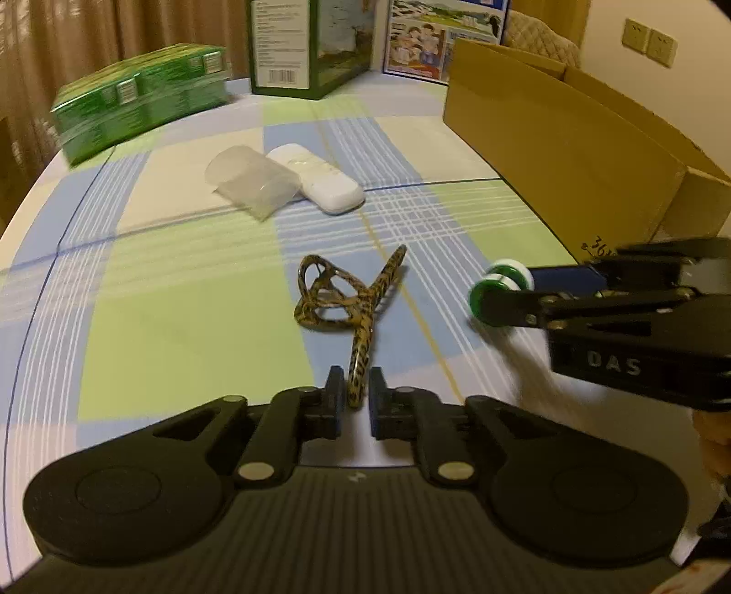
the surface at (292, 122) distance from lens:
0.393 m
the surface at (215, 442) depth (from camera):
0.068 m
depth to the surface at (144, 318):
0.193 m
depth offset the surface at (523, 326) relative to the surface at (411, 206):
-0.130 m
